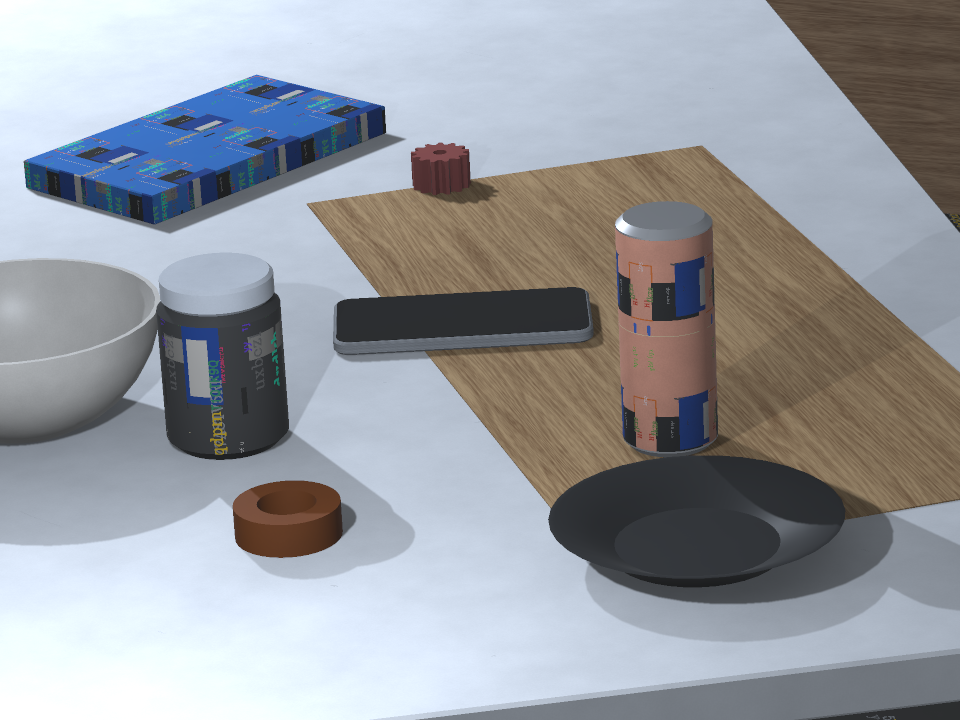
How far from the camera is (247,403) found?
2.20 m

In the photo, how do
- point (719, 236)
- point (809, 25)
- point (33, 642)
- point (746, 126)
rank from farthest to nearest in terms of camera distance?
point (809, 25)
point (746, 126)
point (719, 236)
point (33, 642)

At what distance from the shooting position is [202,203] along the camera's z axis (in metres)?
2.61

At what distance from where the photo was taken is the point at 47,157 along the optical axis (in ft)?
8.71

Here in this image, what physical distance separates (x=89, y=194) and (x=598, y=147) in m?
0.34

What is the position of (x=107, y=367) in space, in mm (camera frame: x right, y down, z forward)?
(-208, 4, 2214)

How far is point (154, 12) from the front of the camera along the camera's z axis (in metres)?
3.02

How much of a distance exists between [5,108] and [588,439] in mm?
754

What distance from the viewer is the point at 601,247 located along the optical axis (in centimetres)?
250.1

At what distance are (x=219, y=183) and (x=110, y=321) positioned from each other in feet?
1.02

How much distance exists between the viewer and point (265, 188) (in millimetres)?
2636

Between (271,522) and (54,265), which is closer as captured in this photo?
(271,522)

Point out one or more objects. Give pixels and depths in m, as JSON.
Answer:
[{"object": "jar", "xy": [222, 356], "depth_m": 2.190}]

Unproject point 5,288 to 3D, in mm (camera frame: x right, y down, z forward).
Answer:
(-280, -42, 2339)

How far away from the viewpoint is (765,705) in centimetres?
195.0

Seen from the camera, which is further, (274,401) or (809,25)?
(809,25)

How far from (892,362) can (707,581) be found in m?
0.32

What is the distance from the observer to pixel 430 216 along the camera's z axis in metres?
2.57
